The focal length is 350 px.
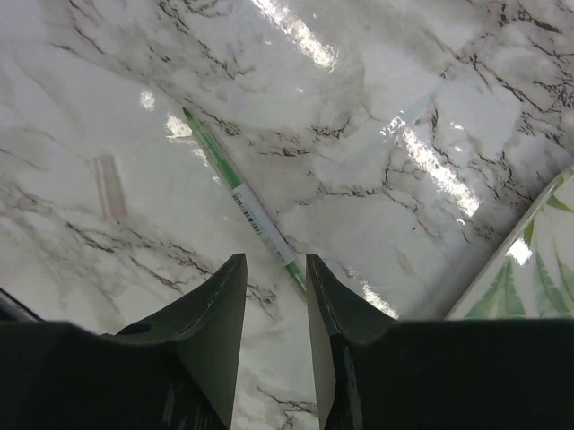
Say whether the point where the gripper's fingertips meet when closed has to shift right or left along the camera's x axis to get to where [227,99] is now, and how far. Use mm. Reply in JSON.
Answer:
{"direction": "left", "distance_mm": 24}

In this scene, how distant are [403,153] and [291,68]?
6.8 cm

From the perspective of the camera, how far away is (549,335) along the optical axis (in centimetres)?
3.5

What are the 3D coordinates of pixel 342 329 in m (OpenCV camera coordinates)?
(0.011, 0.023, 0.073)

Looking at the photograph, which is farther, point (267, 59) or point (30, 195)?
point (30, 195)

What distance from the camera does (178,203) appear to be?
0.190m

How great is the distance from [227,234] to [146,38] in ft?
0.342

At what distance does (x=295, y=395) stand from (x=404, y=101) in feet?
0.604

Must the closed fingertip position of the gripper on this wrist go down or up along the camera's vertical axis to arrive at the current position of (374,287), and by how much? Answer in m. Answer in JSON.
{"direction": "down", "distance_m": 0.019}

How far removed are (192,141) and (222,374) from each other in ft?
0.394

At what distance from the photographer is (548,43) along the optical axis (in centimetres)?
15.5

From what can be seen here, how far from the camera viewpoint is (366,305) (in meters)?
0.091

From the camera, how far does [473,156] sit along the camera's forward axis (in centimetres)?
17.1

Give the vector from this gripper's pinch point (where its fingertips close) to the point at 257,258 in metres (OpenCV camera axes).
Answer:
(-0.011, 0.003, 0.047)

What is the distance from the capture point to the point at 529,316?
0.618 ft

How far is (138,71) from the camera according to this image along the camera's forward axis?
0.560ft

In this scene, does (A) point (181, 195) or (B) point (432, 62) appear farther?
(A) point (181, 195)

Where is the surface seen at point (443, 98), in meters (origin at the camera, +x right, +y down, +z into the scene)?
(0.072, -0.056, 0.164)

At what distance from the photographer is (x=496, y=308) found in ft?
0.619

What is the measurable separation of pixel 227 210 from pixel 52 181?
0.322 ft

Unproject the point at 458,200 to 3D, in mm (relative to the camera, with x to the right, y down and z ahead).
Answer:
(86, -8, 178)

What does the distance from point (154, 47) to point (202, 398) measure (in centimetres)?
15.8

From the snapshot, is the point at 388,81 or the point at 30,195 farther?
the point at 30,195

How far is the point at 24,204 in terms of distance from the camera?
19.7 cm

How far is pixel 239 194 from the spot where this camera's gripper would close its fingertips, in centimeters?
5.2
